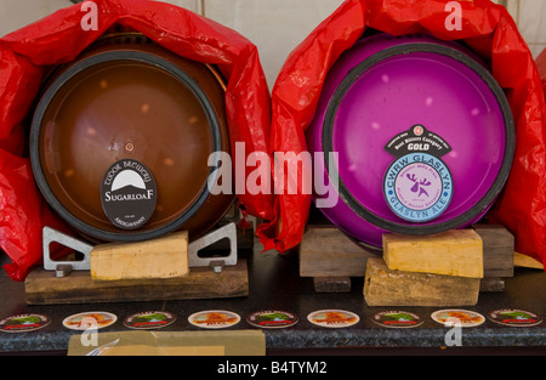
Looking through the camera, the round black label at column 129, row 194 is about 1.5m away.
Looking through the camera, the wooden stand at column 143, row 287 is about 1.5m away.
Looking through the camera, the beer coaster at column 333, row 318 is about 1.4m away.
Looking through the camera, the beer barrel at column 411, row 137 is about 1.5m away.
